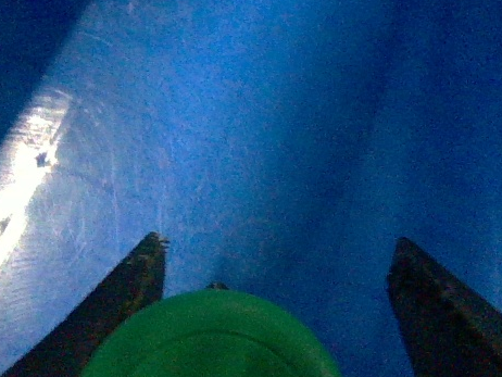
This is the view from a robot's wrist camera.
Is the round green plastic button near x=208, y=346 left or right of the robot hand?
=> left
